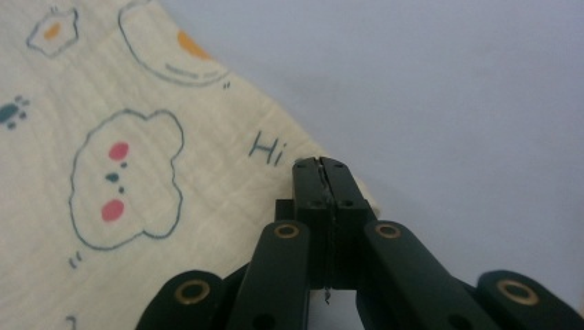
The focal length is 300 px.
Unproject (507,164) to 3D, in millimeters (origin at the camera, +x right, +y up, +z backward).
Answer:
(99, 0, -136)

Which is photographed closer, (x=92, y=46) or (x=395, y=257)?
(x=395, y=257)

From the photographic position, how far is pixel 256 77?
15.6 centimetres

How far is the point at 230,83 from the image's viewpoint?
151 millimetres

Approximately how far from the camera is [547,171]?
0.135 meters

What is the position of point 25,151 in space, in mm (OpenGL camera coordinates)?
(-121, 6, -135)

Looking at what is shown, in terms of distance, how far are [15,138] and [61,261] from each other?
6.7 cm

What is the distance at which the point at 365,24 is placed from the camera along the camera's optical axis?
17.5 cm

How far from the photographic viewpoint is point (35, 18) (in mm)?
171

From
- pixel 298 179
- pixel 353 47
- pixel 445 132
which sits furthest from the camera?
pixel 353 47

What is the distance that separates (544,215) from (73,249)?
7.64 inches

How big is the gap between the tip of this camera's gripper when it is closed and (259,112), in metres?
0.042

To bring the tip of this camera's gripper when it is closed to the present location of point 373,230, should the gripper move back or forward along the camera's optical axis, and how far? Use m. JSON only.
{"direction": "back", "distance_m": 0.039}

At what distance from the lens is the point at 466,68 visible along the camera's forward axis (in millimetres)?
161

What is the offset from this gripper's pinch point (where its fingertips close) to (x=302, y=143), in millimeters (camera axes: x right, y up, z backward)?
(-4, 15, -10)

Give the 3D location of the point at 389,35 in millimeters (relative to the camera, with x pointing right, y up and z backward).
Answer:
(56, 74, -171)

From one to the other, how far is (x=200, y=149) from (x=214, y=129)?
1.1 centimetres

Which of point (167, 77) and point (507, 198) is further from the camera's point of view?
point (167, 77)

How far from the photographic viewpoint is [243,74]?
156mm

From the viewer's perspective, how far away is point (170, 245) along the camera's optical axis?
0.313 ft

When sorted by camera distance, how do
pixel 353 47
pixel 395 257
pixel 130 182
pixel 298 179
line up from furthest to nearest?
1. pixel 353 47
2. pixel 130 182
3. pixel 298 179
4. pixel 395 257

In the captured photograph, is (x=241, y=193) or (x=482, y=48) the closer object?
(x=241, y=193)

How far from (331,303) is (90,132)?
0.425 ft

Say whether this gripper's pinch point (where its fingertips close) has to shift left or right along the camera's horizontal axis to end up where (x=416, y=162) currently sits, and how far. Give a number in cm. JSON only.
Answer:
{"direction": "right", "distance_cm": 4.8}

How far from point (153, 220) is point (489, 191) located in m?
0.136

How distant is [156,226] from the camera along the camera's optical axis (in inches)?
3.90

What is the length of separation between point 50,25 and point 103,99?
6.9 centimetres
